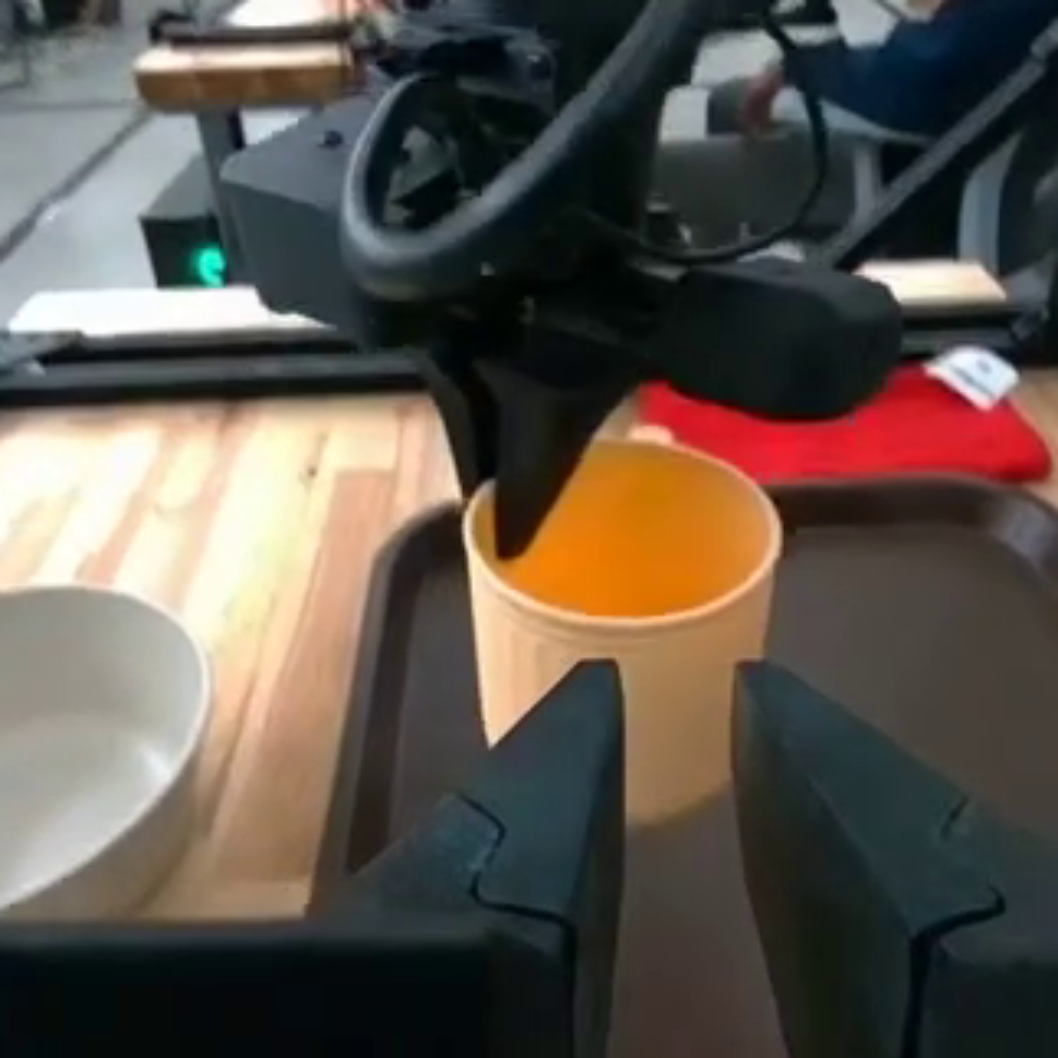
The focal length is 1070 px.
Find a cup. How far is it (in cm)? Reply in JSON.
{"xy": [640, 578], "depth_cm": 33.9}
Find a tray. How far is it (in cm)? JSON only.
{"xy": [961, 623], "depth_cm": 51.0}
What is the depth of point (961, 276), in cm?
80.9
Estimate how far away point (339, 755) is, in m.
0.432
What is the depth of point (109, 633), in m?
0.445
